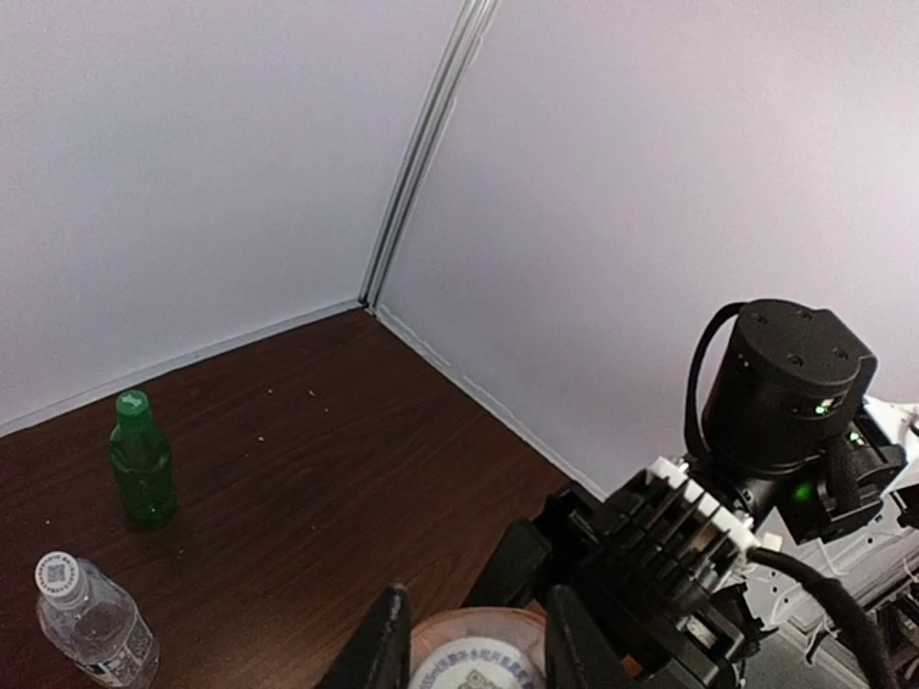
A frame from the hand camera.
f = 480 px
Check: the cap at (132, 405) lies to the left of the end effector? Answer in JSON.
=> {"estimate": true}
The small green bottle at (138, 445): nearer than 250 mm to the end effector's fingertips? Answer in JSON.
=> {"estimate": false}
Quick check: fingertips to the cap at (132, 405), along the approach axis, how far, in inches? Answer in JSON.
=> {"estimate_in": 9}
